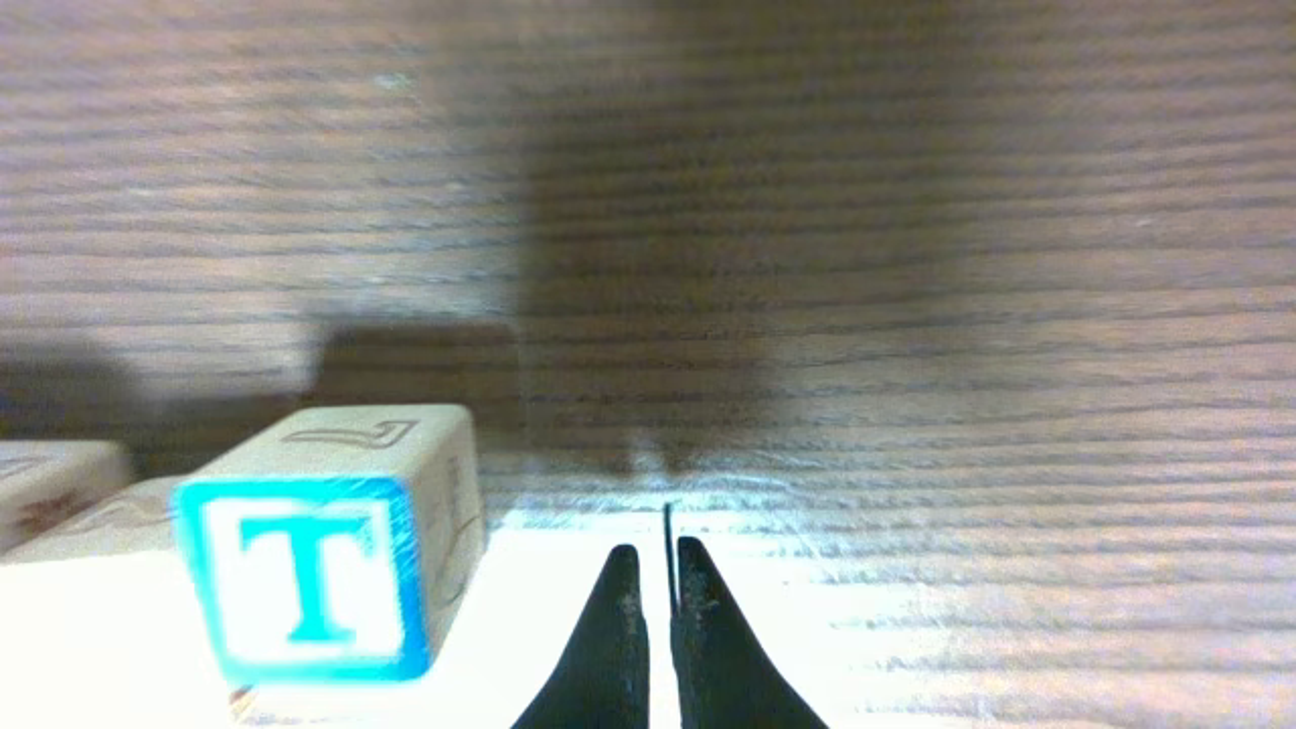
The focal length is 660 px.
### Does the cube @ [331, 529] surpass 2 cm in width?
Yes

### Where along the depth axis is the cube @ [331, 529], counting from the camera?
Depth: 8.2 cm.

